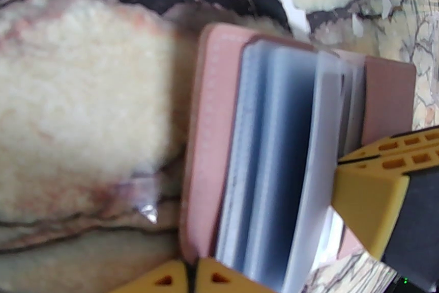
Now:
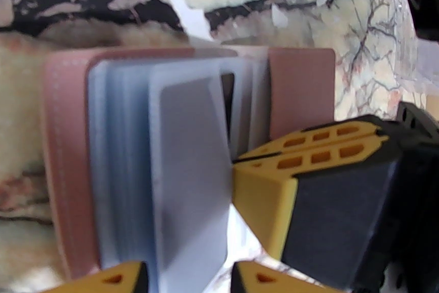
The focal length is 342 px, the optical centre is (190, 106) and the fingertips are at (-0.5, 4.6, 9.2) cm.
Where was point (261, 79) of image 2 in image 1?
[358, 85]
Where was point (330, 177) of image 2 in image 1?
[436, 174]
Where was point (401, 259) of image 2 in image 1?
out of view
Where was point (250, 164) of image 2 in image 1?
[354, 166]
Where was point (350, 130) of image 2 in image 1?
[437, 136]
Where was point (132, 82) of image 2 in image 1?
[283, 66]
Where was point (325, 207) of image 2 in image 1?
[429, 203]
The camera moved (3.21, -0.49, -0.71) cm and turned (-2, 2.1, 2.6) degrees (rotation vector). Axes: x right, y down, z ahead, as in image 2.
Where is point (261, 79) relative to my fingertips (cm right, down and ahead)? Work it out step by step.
Same point in image 1: (358, 85)
Lens distortion: too large to triangulate
Depth by eye: about 14.3 cm
Right of the camera = (x - centre x) * depth / focal length = (261 - 190) * 14.3 / 342 = 3.0 cm
Down from the camera = (y - centre y) * depth / focal length = (79 - 106) * 14.3 / 342 = -1.1 cm
Offset = (right, down, depth) - fingertips = (3.0, -1.1, 14.3) - (-0.5, 4.6, 9.2) = (3.5, -5.7, 5.1) cm
Between the fingers? no
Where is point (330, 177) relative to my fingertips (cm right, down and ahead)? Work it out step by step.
Same point in image 1: (436, 174)
Lens distortion: too large to triangulate
Depth by eye: about 9.9 cm
Right of the camera: about 4.4 cm
Down from the camera: about 2.2 cm
Offset = (right, down, depth) - fingertips = (4.4, 2.2, 9.9) - (-0.5, 4.6, 9.2) = (4.9, -2.4, 0.7) cm
Between the fingers? no
